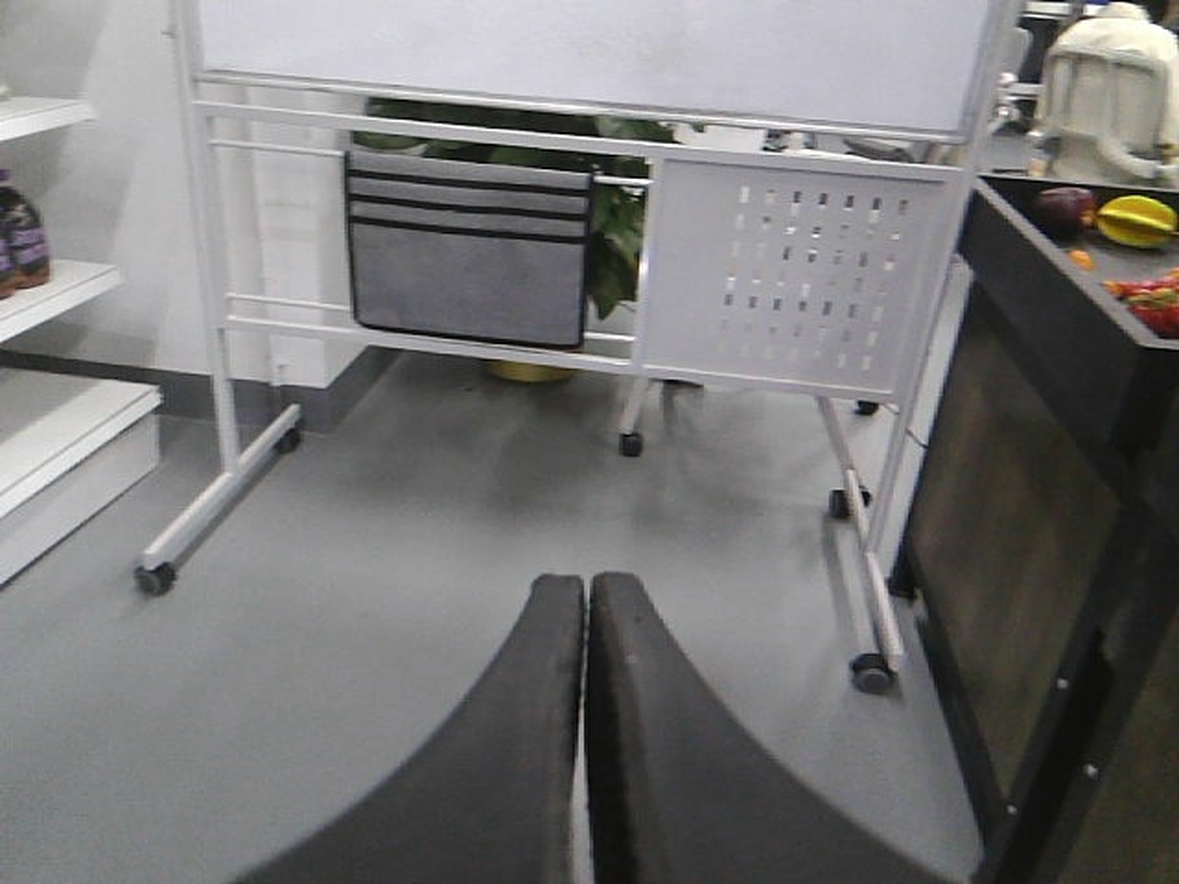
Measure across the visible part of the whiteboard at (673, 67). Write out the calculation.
Actual span ≈ 115.4 cm
Edges: (203, 67), (982, 67)
Span in pixels = 982 - 203 = 779 px
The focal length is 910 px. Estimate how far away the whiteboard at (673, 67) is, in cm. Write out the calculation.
Distance from the camera = focal length · actual span / span in pixels = 910 · 115.4 / 779 = 134.8 cm
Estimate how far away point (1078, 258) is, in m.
1.159
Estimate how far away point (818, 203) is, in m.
1.404
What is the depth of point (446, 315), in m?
1.576
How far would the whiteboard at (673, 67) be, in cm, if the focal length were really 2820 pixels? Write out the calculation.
Distance from the camera = focal length · actual span / span in pixels = 2820 · 115.4 / 779 = 417.8 cm
